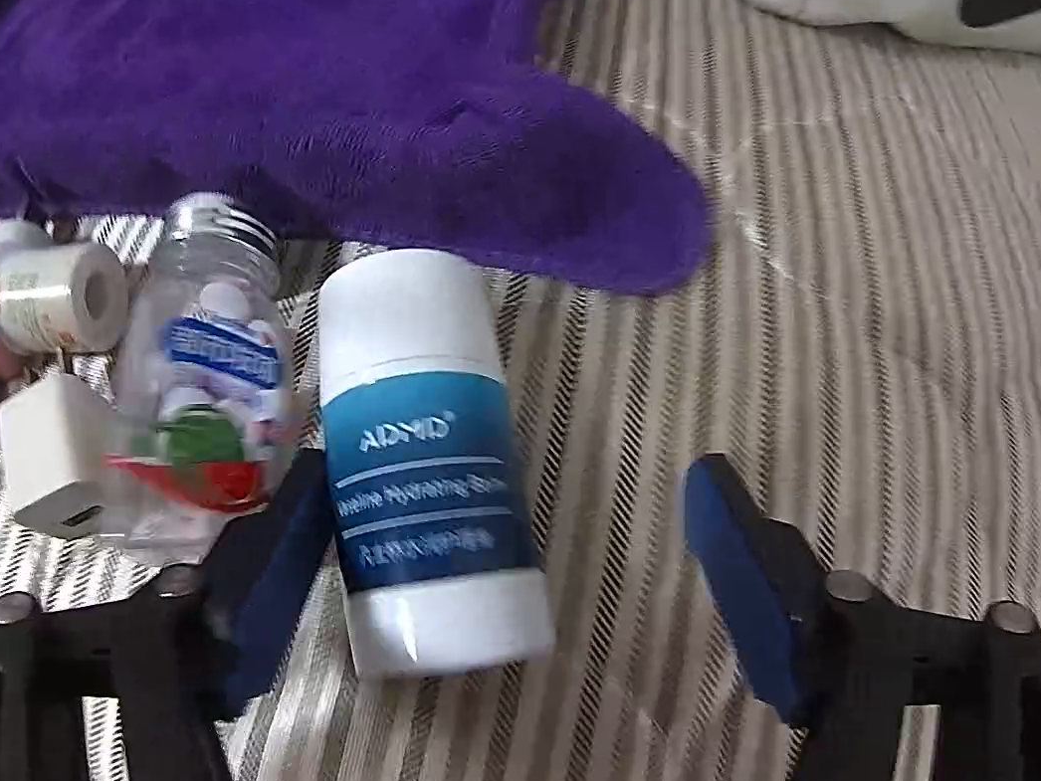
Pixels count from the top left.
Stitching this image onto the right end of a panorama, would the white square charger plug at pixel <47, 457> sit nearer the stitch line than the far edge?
yes

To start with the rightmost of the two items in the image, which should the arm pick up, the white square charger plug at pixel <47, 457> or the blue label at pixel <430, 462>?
the blue label

